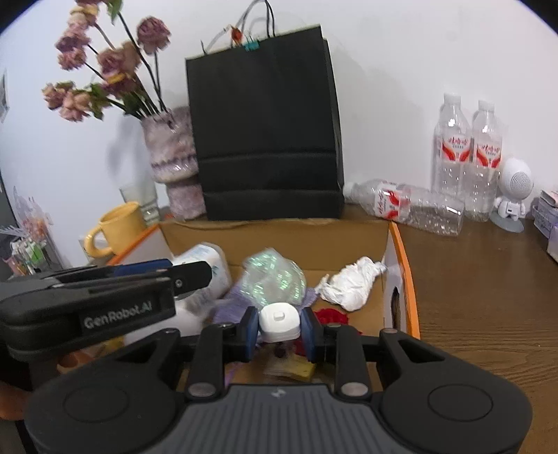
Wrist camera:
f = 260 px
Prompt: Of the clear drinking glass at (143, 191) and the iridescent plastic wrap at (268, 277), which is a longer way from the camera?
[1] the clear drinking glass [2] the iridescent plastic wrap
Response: [1]

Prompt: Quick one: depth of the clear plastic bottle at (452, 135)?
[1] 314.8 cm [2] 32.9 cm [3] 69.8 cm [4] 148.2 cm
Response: [2]

